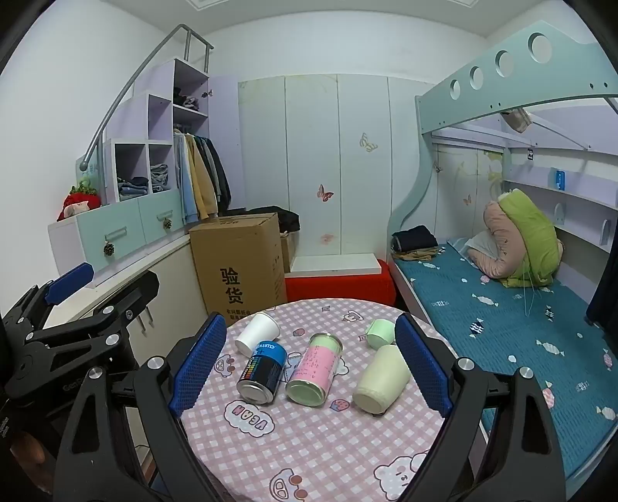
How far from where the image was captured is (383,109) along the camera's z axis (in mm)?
1523

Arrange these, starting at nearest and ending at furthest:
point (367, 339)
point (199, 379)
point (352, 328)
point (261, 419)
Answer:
point (199, 379), point (261, 419), point (367, 339), point (352, 328)

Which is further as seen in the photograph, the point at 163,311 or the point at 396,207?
the point at 396,207

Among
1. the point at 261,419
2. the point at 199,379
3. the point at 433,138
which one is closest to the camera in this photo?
the point at 199,379

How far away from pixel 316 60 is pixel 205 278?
1.788 m

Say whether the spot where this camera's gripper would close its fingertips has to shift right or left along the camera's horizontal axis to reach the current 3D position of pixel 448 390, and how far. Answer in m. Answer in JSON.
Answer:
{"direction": "right", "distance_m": 0.047}

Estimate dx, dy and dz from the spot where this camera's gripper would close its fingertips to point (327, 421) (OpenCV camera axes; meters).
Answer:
(0.029, 0.238, 0.180)

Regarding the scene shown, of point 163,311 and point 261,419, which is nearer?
point 261,419

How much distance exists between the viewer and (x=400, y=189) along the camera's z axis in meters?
1.718

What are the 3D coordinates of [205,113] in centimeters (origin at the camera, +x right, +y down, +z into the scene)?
(-81.0, -107.4, 151.6)

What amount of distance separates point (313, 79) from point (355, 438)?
6.593 ft

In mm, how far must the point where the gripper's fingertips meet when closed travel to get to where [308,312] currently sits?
515

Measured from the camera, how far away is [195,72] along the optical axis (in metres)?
1.238

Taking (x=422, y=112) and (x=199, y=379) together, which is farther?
(x=422, y=112)

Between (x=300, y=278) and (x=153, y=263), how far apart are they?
0.947m

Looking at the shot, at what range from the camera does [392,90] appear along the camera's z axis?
146.3cm

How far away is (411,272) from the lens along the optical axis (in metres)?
1.419

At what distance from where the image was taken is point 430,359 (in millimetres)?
75

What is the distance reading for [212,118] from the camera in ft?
5.043

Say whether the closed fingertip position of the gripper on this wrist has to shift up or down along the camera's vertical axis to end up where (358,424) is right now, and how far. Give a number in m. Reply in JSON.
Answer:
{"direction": "down", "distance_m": 0.238}

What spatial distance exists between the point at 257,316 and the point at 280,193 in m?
1.419

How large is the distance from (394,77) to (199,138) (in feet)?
5.069

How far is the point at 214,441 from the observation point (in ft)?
0.869

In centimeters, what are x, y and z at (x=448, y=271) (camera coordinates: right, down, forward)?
(91.5, 13.4, 136.4)

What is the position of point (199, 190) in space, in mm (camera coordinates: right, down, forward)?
(-659, -364, 1303)

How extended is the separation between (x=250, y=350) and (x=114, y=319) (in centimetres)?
39.8

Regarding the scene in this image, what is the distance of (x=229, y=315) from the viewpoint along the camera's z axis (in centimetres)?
132.7
